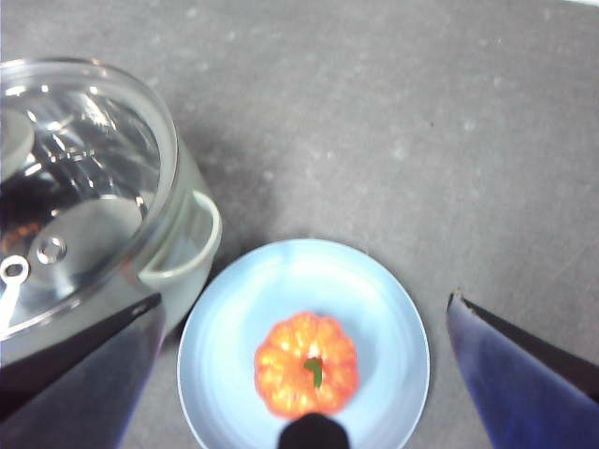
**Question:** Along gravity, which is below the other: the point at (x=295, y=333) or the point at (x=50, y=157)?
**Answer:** The point at (x=295, y=333) is lower.

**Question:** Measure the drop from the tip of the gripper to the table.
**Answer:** I'd estimate 0.239 m.

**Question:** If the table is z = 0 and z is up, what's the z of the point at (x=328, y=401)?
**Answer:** Its height is 0.054 m.

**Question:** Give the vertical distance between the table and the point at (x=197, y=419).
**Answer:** It's 0.020 m up.

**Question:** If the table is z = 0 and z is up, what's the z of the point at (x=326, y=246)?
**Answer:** Its height is 0.023 m.

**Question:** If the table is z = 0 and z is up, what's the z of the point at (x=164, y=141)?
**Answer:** It's 0.132 m up.

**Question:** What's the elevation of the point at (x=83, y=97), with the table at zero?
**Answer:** Its height is 0.131 m.

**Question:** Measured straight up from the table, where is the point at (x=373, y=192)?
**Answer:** It's 0.000 m up.

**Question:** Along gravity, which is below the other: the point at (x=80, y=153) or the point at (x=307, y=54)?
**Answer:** The point at (x=307, y=54) is lower.

